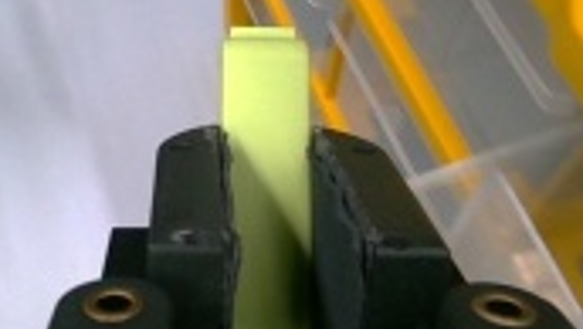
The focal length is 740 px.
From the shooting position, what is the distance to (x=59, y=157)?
0.49 m

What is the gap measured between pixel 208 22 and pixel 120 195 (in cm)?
15.5

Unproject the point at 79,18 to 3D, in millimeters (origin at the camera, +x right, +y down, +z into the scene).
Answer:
(-162, -112, 545)

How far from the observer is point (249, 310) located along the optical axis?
0.306 feet

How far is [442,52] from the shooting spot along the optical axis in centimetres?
25.3

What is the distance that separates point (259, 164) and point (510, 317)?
36mm

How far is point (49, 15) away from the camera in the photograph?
54.5 centimetres

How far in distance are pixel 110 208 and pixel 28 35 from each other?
0.16 m

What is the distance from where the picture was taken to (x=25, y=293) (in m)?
0.45

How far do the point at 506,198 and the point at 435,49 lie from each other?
0.320 feet

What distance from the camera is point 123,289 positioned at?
0.228 ft

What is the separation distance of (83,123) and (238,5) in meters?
0.14

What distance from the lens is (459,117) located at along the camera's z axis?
0.26 m

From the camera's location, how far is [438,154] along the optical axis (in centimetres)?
27.0

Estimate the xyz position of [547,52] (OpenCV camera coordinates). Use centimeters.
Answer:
(6.0, -2.7, 18.5)

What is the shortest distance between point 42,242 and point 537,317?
0.43 meters

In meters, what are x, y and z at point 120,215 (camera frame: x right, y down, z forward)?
(-0.113, 0.033, 0.475)

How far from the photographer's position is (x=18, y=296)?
44.5 centimetres
